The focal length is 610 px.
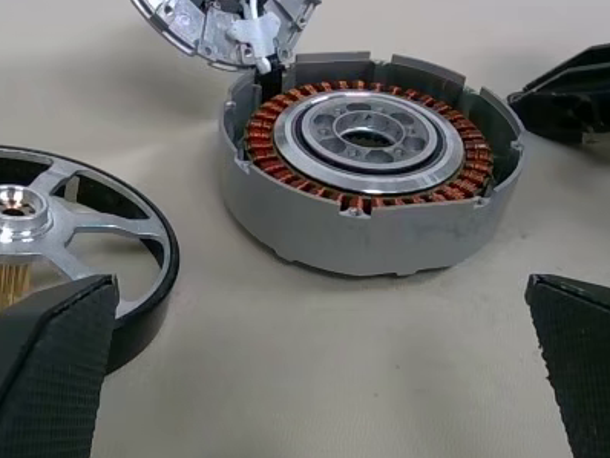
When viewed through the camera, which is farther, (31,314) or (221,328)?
(221,328)

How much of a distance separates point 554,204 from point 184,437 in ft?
0.494

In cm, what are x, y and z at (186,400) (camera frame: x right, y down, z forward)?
(-2.8, 4.1, 14.0)

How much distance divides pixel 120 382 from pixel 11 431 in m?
0.085

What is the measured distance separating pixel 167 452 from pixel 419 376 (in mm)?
65

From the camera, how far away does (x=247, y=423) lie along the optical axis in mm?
137

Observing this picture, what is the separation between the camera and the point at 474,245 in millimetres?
178

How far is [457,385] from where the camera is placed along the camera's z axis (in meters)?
0.152

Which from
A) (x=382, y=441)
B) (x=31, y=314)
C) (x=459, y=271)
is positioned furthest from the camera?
(x=459, y=271)

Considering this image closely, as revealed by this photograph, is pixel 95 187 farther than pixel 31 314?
Yes

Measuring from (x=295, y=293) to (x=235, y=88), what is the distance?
0.072 meters

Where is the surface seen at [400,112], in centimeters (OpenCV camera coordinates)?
(3.1, -3.9, 20.2)

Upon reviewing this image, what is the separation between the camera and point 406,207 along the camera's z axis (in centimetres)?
15.6

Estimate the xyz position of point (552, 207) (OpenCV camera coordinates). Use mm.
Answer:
(85, -7, 212)

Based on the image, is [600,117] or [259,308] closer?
[259,308]

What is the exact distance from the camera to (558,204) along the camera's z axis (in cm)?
21.4

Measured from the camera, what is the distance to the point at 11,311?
77 mm

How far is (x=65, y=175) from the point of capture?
0.168 metres

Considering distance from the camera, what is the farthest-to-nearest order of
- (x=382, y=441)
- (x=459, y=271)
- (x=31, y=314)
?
(x=459, y=271)
(x=382, y=441)
(x=31, y=314)

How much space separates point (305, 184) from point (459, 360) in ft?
0.208

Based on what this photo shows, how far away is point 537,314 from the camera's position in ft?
0.335

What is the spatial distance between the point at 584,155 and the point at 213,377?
171 mm

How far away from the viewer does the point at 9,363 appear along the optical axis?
0.065 meters
